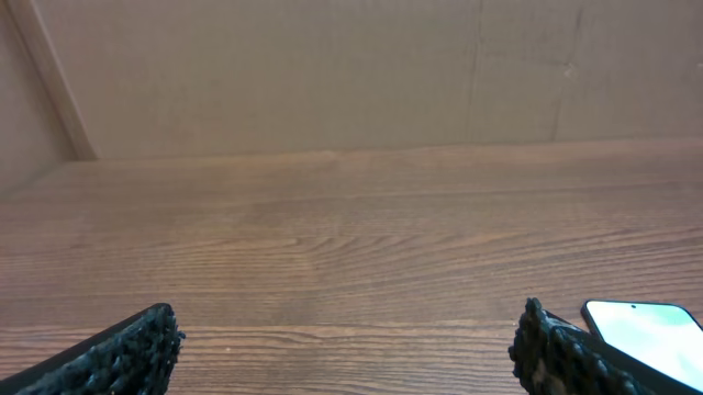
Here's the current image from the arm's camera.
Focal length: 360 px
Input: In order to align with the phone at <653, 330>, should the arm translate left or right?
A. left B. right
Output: B.
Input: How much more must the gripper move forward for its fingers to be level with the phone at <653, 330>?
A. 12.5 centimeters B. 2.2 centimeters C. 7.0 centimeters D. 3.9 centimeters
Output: A.
